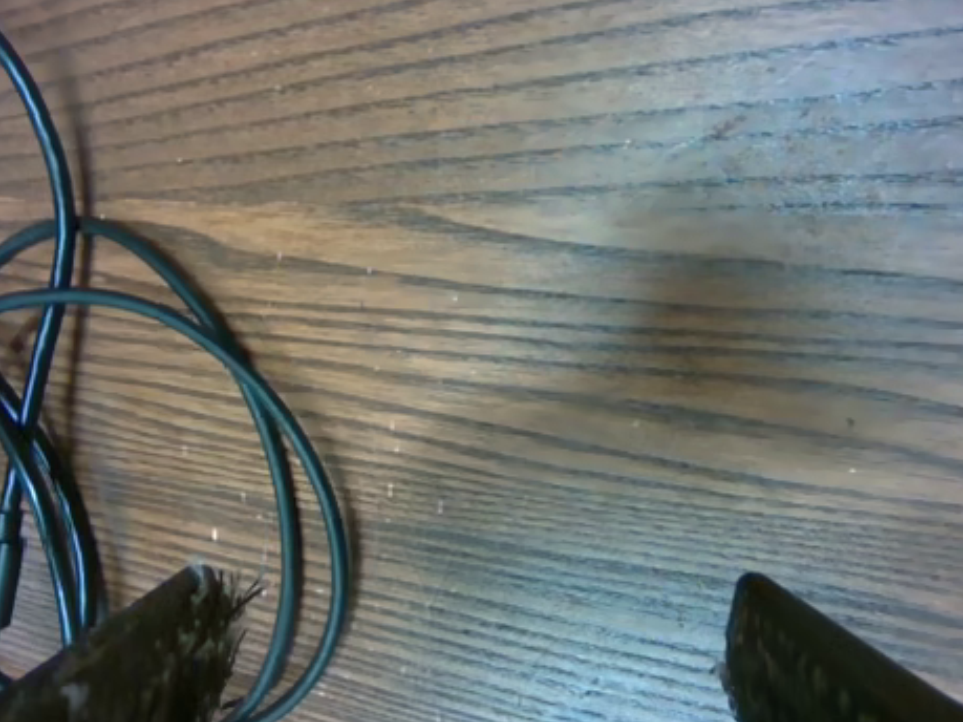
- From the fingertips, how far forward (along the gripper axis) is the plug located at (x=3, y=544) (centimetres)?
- The forward distance from the fingertips along the tool axis to the plug located at (x=3, y=544) is 7.9 cm.
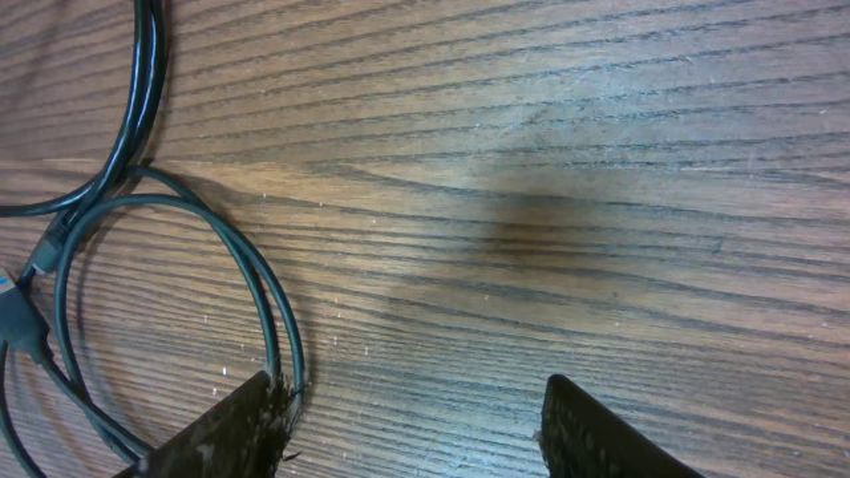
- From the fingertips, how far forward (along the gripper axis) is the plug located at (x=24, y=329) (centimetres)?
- The forward distance from the fingertips along the tool axis to the plug located at (x=24, y=329) is 8.9 cm.
